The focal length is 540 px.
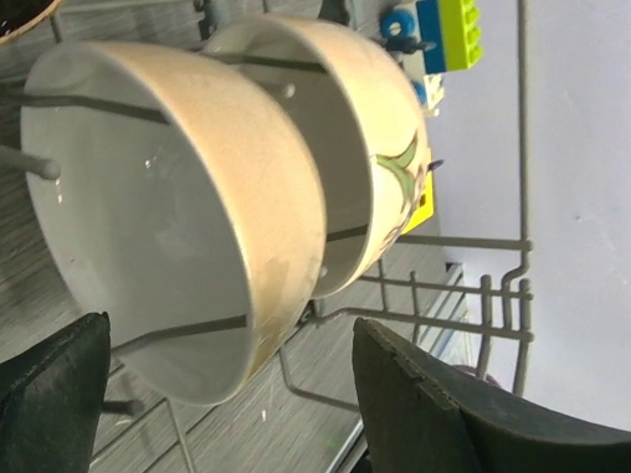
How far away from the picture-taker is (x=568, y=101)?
1.839ft

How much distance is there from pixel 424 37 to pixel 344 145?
0.353m

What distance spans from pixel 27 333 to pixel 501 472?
0.209 meters

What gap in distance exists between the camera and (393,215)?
196 mm

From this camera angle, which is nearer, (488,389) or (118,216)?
(488,389)

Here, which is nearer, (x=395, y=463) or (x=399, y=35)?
(x=395, y=463)

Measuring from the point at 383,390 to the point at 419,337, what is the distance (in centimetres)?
49.9

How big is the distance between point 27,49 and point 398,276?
1.358ft

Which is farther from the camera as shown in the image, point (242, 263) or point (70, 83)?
point (70, 83)

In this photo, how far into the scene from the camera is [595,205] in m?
0.596

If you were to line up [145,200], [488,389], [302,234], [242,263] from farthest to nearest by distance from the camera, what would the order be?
[145,200] → [302,234] → [242,263] → [488,389]

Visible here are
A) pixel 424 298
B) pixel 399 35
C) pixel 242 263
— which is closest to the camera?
pixel 242 263

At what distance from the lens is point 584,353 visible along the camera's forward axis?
68.3 cm

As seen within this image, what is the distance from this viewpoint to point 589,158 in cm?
57.7

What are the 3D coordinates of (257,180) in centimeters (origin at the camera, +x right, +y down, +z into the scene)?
(-1.4, -1.3, 12.9)

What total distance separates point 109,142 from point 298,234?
72 millimetres

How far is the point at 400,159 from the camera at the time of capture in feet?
0.622

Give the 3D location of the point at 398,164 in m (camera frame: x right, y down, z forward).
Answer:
(0.027, -0.024, 0.189)

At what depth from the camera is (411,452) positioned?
3.92 inches

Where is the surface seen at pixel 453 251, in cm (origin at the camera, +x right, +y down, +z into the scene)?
(16.9, 1.9, 70.0)

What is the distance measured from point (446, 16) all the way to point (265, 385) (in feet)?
1.114

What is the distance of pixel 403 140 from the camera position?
0.191 m

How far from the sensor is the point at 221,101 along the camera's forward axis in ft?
0.435
